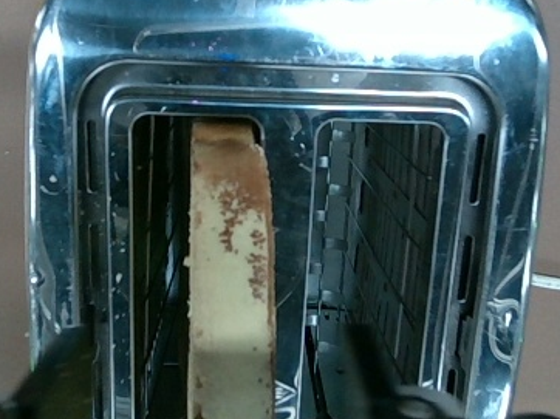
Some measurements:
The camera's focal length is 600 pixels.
Give the vertical distance between the gripper's pointing direction and the toaster near 378,47 in the hand-mounted camera view.
Roughly 3.2 inches up.
Is the slice near 232,317 less than 3 inches from where the fingers end? Answer yes or no.
yes
Left of the end effector or right of it, where's the toaster near 378,47?
Right, that's it.
